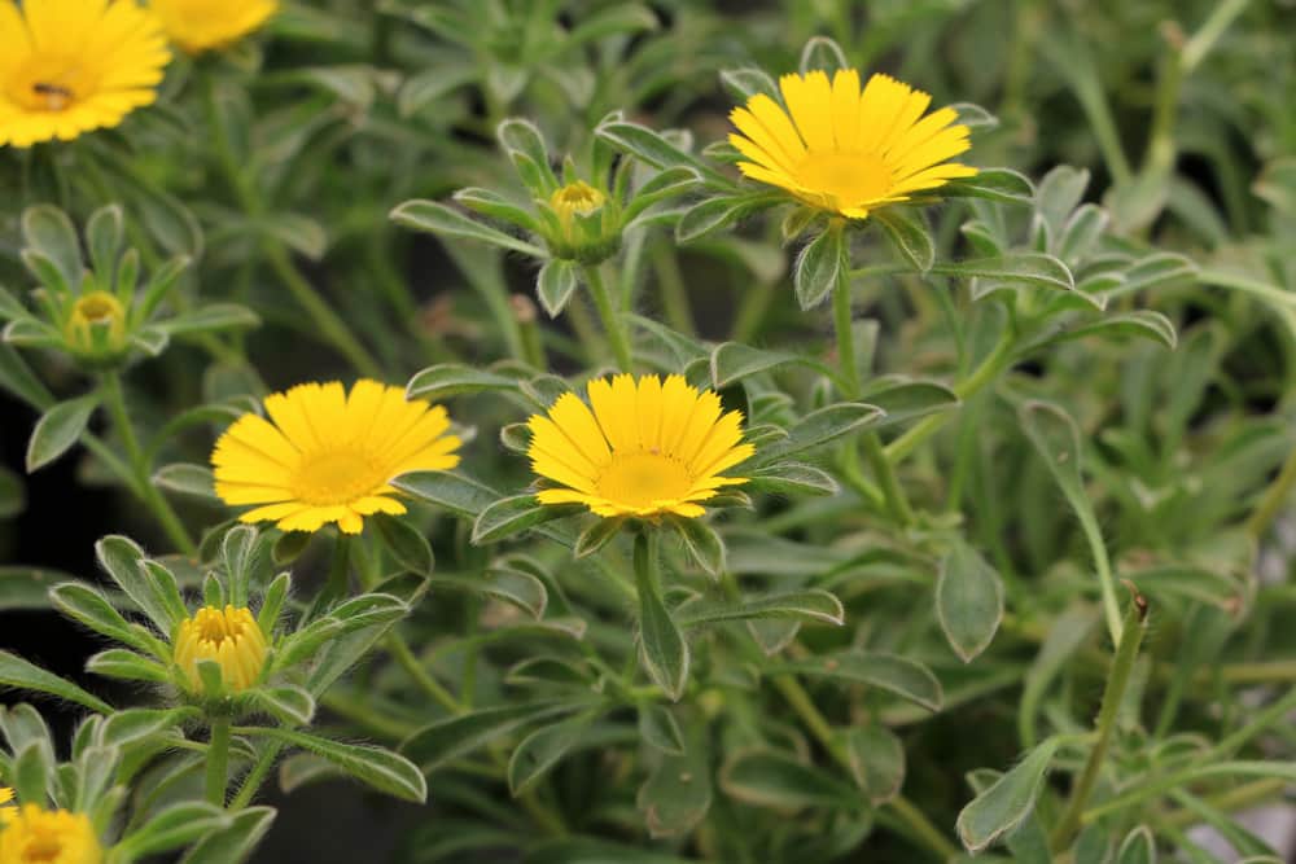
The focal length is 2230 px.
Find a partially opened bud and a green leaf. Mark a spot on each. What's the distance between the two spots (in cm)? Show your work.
Partially opened bud: at (220, 647), depth ≈ 32.7 cm
Green leaf: at (358, 762), depth ≈ 33.9 cm
Offset in the image plane ≈ 2.6 cm
Depth offset = 33.9 - 32.7 = 1.2 cm
Straight-line distance = √(offset in the image plane² + depth offset²) = √(2.6² + 1.2²) = 2.9 cm
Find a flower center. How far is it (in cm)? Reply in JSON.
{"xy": [643, 479], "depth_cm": 33.7}
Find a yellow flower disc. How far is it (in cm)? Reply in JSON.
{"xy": [331, 454], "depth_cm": 35.9}
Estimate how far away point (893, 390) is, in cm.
38.1
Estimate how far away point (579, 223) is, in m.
0.36
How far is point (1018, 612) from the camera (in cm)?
43.5
